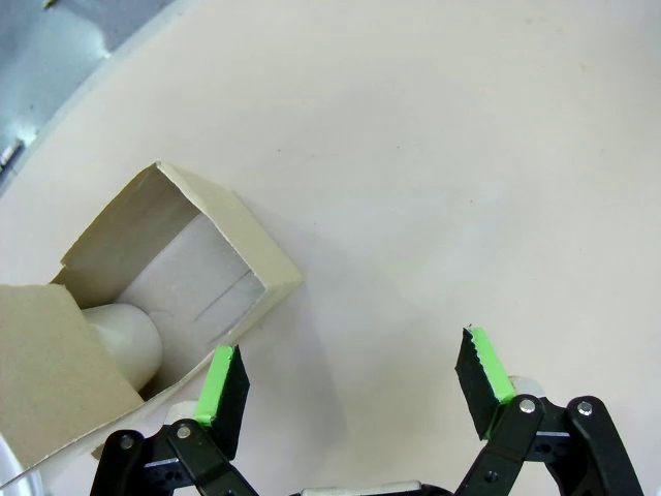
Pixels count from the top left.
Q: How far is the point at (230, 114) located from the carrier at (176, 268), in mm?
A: My estimate is 120 mm.
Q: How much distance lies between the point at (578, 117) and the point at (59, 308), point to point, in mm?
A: Straight line: 358 mm.
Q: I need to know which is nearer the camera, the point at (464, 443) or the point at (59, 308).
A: Looks like the point at (59, 308).
